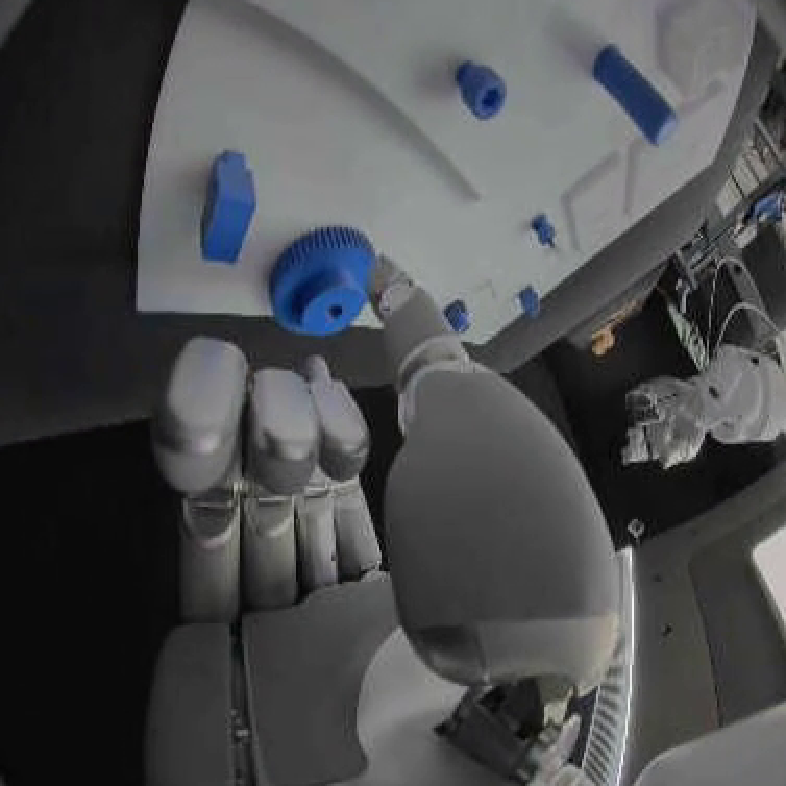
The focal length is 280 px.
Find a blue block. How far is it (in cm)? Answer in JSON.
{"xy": [230, 205], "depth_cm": 6.4}
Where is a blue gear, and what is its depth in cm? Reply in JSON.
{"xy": [320, 280], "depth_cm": 13.0}
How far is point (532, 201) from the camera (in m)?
0.153
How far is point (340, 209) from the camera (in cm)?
11.5
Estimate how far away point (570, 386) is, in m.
2.448
